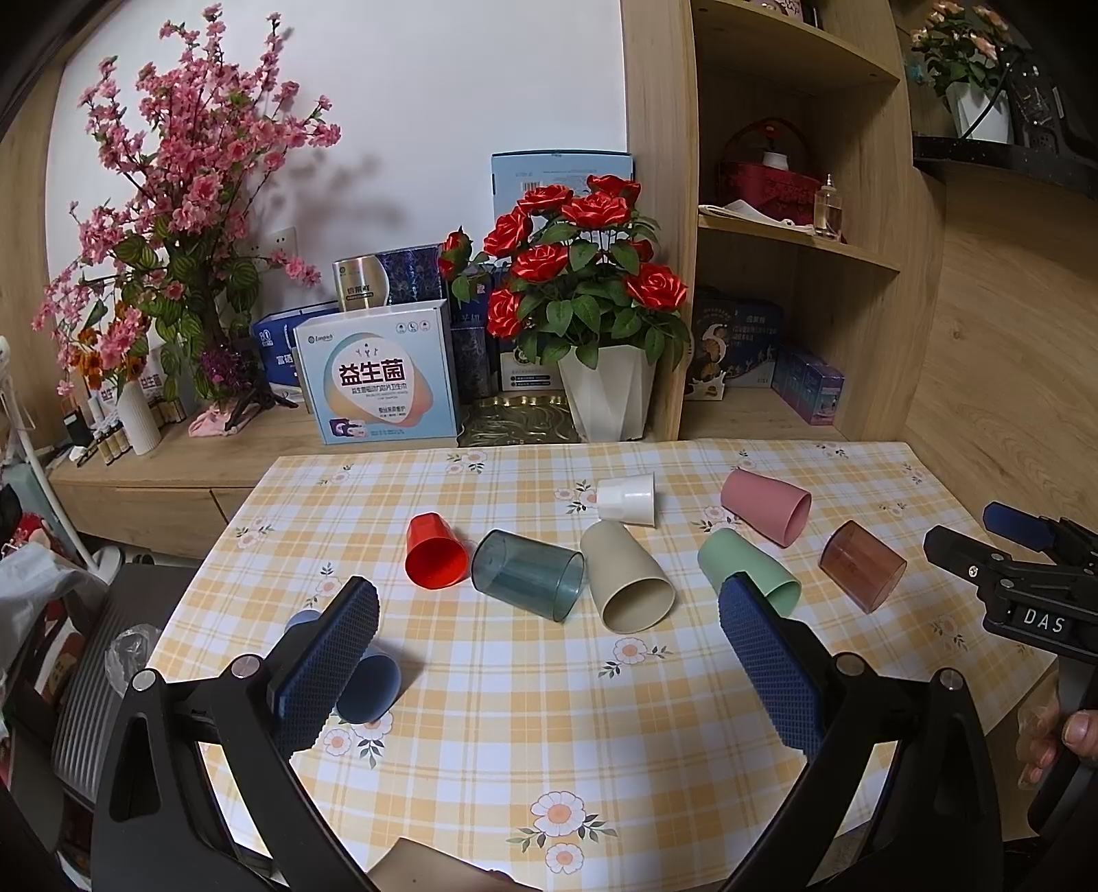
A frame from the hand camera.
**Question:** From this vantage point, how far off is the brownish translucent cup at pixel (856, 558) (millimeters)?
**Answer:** 354

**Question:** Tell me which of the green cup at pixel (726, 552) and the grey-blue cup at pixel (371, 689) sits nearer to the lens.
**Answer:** grey-blue cup

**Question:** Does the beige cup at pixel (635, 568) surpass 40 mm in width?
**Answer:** Yep

